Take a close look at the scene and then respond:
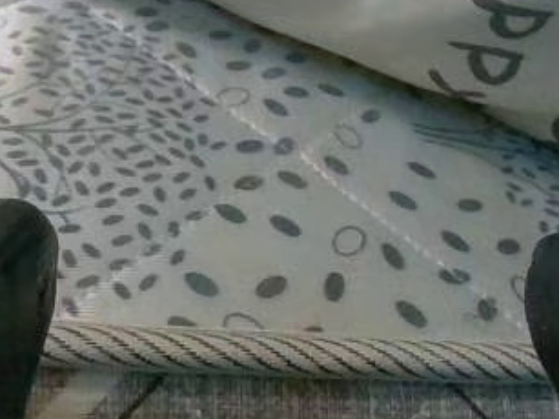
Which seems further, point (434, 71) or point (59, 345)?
point (434, 71)

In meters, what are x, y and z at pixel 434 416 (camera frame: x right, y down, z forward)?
(0.036, 0.048, 0.174)

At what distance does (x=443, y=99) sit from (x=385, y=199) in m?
0.059

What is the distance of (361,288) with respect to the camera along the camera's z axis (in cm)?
18.5

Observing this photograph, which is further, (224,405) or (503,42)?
(503,42)

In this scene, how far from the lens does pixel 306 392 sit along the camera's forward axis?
166mm

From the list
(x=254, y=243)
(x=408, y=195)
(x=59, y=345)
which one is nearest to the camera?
(x=59, y=345)

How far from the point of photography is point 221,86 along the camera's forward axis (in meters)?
0.227

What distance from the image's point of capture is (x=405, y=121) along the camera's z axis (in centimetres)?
23.8

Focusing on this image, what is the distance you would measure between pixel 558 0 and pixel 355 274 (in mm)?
84

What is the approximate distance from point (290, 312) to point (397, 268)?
3.4cm

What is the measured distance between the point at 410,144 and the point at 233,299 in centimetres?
8.5

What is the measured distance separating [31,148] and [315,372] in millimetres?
92

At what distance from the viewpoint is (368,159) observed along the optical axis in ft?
0.722

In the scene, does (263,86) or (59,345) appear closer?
(59,345)

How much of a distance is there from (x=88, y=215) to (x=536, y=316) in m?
0.114

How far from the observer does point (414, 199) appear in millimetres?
212

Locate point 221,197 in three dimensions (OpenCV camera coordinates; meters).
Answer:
(-0.015, -0.003, 0.195)

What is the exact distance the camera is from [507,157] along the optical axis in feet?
0.777

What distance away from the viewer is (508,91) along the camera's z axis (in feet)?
0.714

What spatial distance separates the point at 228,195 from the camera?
19.6cm

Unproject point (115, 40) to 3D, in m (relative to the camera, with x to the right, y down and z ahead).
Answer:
(-0.051, -0.053, 0.231)

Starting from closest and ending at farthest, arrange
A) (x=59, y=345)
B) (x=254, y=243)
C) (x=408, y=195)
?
(x=59, y=345)
(x=254, y=243)
(x=408, y=195)
